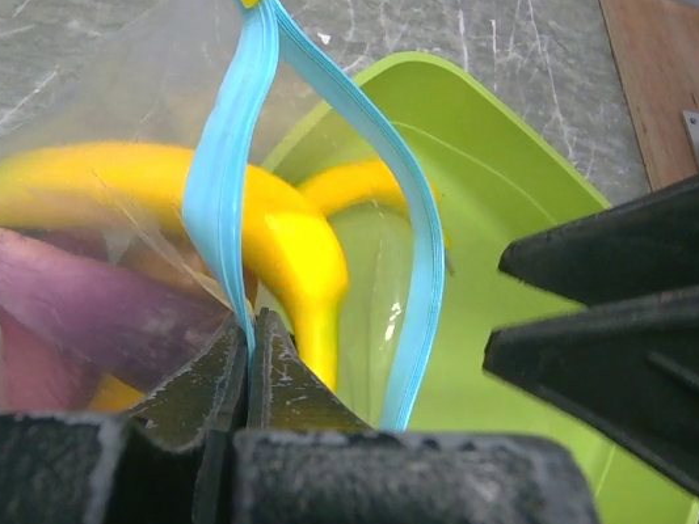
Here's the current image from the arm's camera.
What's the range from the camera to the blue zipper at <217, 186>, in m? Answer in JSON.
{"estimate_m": 0.13}

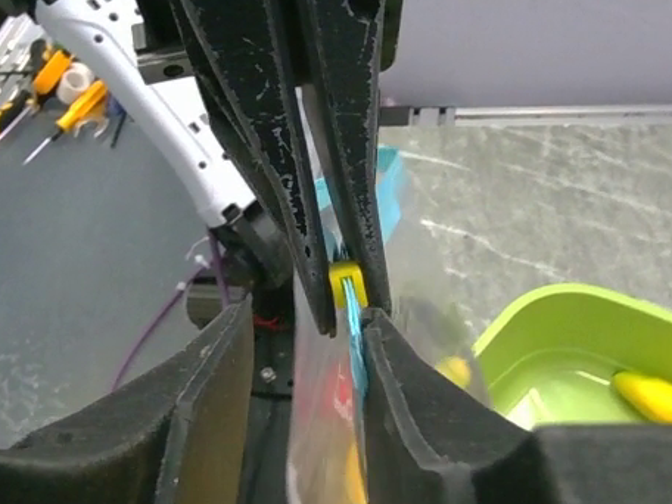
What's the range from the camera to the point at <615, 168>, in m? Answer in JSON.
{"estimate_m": 0.63}

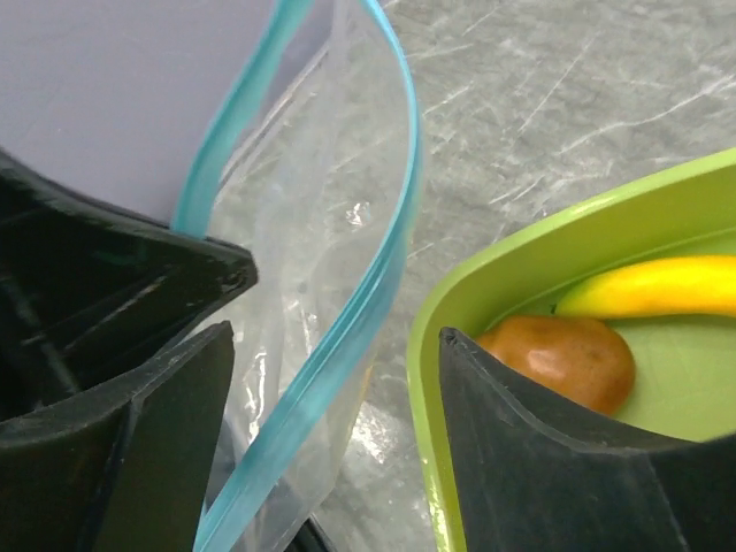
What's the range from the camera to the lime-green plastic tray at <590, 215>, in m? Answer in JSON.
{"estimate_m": 0.26}

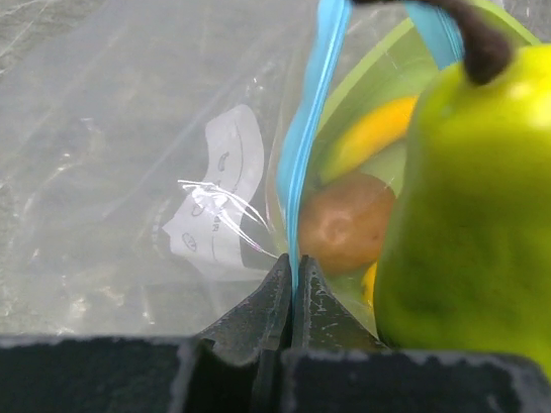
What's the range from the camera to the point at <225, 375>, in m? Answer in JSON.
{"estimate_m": 0.04}

